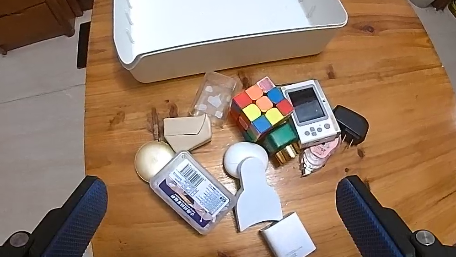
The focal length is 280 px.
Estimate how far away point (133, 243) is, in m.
0.298
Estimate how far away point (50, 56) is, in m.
1.141
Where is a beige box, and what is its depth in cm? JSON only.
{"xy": [186, 132], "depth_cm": 33.4}
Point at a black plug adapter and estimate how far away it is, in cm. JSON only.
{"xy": [353, 131], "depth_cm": 34.3}
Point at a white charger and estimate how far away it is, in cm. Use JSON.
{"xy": [287, 240], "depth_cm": 28.4}
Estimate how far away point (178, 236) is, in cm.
30.5
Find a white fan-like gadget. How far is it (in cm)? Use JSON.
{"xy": [251, 182], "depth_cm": 30.3}
